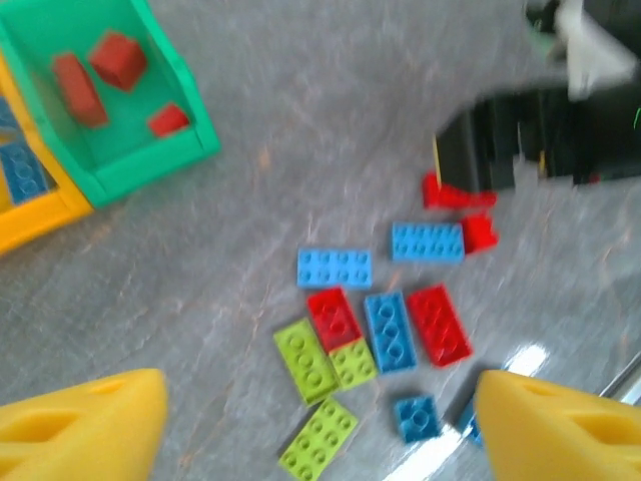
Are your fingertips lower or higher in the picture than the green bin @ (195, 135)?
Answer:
lower
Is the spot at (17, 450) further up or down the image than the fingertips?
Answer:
down
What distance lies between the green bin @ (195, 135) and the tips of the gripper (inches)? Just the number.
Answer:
11.7
